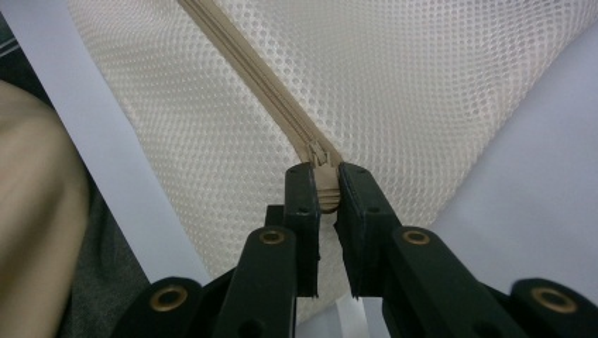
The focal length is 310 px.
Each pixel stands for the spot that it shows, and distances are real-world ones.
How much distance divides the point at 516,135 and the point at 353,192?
0.119 m

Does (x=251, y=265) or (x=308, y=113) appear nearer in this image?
(x=251, y=265)

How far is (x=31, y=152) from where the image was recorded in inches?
9.21

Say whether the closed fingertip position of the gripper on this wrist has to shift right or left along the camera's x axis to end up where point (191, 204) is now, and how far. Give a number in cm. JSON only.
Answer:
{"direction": "left", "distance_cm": 5.4}

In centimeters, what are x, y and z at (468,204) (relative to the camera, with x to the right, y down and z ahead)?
(8.0, 1.7, 14.3)

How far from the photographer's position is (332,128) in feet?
0.370

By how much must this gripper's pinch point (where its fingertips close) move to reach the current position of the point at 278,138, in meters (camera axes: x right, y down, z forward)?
(-0.016, -0.019, -0.005)

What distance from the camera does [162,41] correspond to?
14.2 cm

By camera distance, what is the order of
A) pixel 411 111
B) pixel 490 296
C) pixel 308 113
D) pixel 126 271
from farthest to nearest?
pixel 126 271 → pixel 411 111 → pixel 308 113 → pixel 490 296

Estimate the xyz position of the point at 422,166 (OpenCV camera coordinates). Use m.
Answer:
(0.050, -0.001, 0.123)

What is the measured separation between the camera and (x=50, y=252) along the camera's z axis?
0.210m

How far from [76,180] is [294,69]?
0.717 ft

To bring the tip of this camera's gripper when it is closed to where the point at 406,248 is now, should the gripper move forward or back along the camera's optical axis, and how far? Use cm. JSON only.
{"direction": "back", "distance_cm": 4.6}

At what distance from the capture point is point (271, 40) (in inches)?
4.97

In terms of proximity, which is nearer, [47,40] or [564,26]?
[564,26]

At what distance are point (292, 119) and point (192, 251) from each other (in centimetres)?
8.3

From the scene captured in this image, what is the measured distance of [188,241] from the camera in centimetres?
14.8

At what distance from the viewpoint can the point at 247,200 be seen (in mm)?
112

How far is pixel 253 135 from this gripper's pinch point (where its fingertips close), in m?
0.033

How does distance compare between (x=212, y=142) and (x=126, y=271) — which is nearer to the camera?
(x=212, y=142)

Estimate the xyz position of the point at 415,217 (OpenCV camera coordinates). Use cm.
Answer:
(4.7, 1.9, 12.3)

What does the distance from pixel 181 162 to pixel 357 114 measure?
79mm

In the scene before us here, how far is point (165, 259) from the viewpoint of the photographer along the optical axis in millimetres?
147

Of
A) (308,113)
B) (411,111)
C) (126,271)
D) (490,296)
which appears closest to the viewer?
(490,296)

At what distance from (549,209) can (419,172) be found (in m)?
0.073

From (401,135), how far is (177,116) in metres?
0.101

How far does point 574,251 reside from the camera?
0.134 metres
